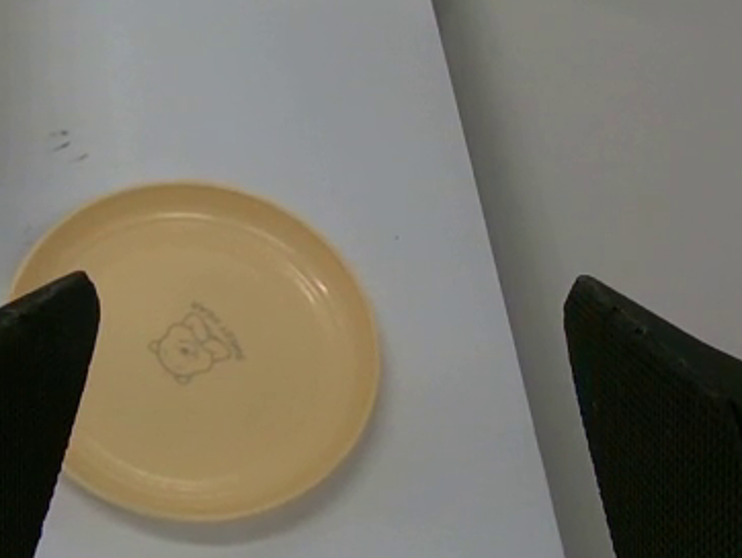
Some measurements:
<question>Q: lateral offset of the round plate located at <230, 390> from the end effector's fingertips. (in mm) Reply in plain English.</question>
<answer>Laterally, the round plate located at <230, 390> lies away from the gripper tips by 65 millimetres left.</answer>
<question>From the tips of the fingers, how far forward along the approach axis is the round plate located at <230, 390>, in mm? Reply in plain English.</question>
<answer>Only counting the approach direction, the round plate located at <230, 390> is forward of the fingertip plane by 115 millimetres.</answer>
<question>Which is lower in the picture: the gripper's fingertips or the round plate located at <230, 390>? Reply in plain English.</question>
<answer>The round plate located at <230, 390> is lower in the picture.</answer>
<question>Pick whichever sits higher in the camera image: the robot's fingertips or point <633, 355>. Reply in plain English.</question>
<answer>The robot's fingertips are higher in the camera image.</answer>
